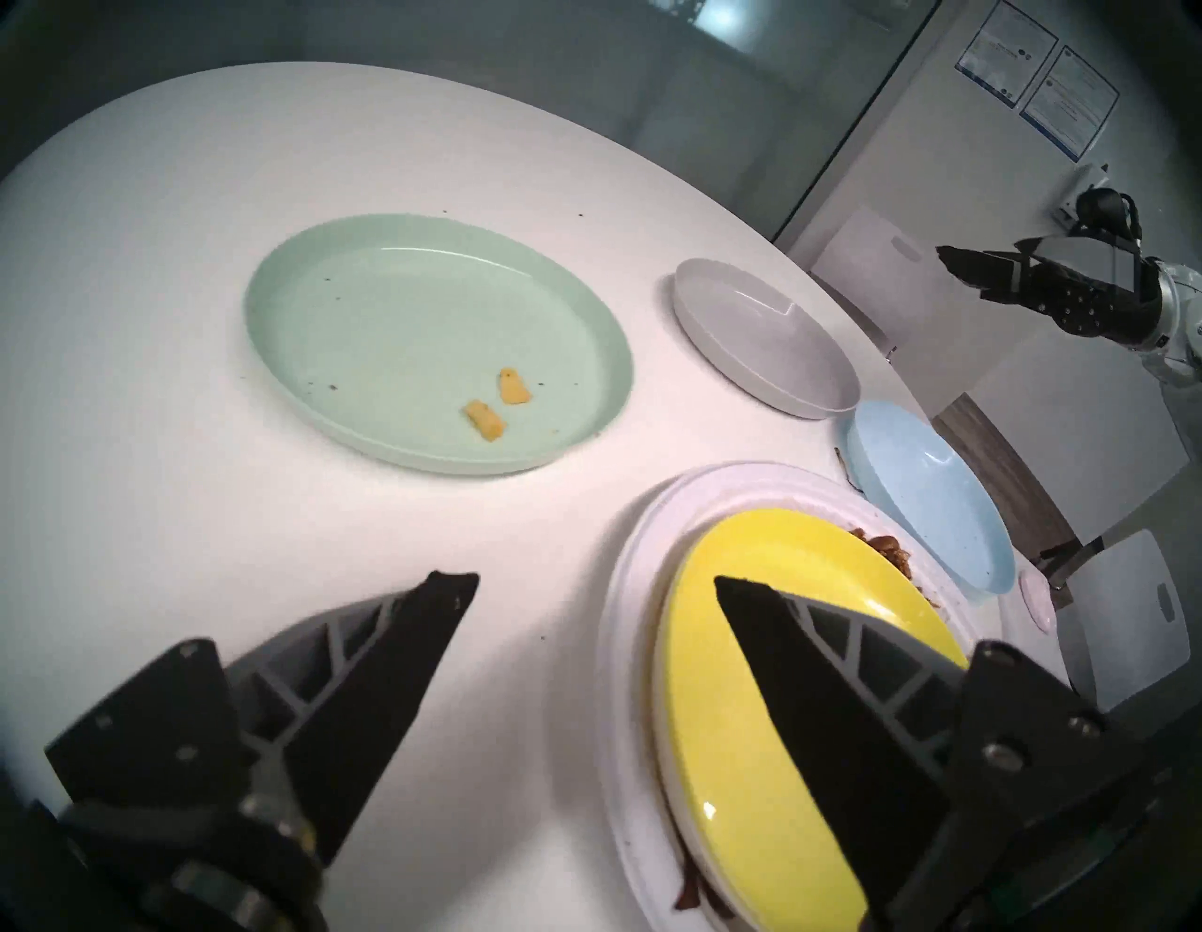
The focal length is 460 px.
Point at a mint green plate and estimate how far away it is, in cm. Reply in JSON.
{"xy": [386, 322], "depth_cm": 22.0}
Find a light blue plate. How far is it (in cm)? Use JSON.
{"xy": [907, 470], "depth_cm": 36.4}
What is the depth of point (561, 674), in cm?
15.4
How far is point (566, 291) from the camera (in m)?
0.28
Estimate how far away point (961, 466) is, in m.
0.38
